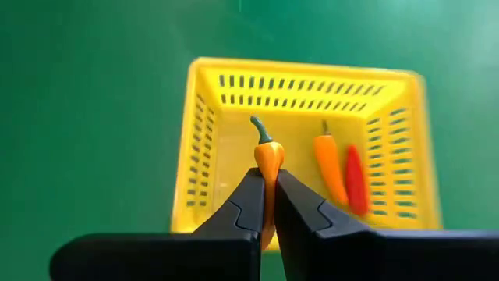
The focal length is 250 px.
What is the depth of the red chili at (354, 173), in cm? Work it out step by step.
Actual size ≈ 5.2 cm
Endpoints: (353, 145), (357, 213)
Apparent size = √((357 - 353)² + (213 - 145)²) = 68 px
Distance = focal length · actual size / apparent size = 250 · 5.2 / 68 = 19.1 cm
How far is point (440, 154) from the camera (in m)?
0.216
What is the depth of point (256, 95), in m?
0.191
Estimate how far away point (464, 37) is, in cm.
24.6
